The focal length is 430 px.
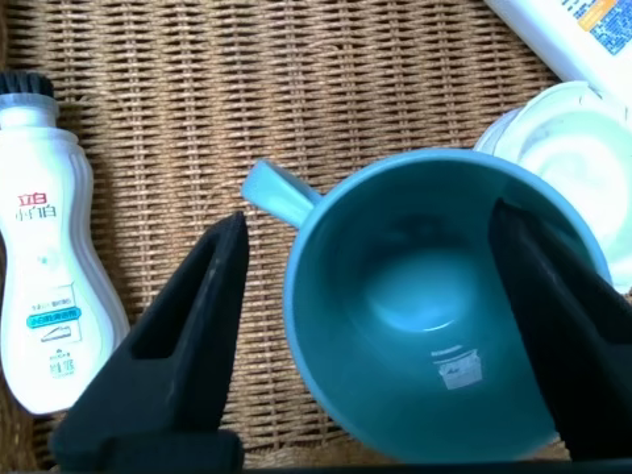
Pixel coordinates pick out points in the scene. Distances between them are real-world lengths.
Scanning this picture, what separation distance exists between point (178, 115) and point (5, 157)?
0.080 metres

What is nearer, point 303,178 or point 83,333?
point 83,333

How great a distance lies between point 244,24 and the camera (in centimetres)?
23.6

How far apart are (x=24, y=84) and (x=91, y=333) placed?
118 millimetres

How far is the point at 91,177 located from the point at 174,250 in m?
0.052

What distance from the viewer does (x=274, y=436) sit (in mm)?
220

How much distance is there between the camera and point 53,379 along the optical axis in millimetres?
187

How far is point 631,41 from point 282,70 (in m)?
0.182

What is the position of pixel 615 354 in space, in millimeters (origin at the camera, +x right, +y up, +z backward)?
(51, -20, -70)

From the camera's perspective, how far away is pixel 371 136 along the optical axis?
0.772 ft

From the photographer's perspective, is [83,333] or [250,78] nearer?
[83,333]

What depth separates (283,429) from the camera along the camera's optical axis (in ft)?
0.722

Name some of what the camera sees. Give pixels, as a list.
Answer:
- cup (433,328)

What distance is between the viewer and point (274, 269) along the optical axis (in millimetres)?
227

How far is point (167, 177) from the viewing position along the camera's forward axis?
22.8cm

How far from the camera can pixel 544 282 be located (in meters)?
0.088

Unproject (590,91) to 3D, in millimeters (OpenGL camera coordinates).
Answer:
(134, 71, -199)

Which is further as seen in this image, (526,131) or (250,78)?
(250,78)
